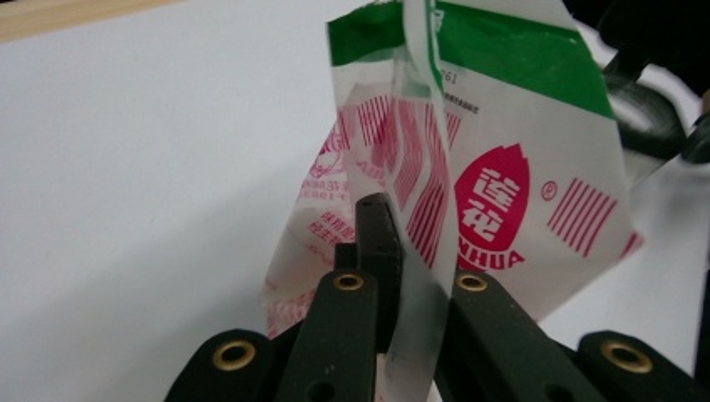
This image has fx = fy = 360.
Pick the nearer of the surface at (307,104) and the surface at (131,175).
surface at (131,175)
Does the surface at (576,151) lie farther from the camera than the surface at (151,223)? Write 1 for yes and 0 for no.
0
Which sits in front relative to the camera, the surface at (466,99) or the surface at (253,56)?
surface at (466,99)
Estimate the real-world distance between the surface at (253,56) and the surface at (307,104). In inches, please. Just the number.
3.1
What's the depth of the surface at (246,190) in this frame (inches)? Just the number.
9.6
In three-dimensional space, how far apart are the surface at (246,190) and the surface at (466,99) (inches)? Just the number.
7.2
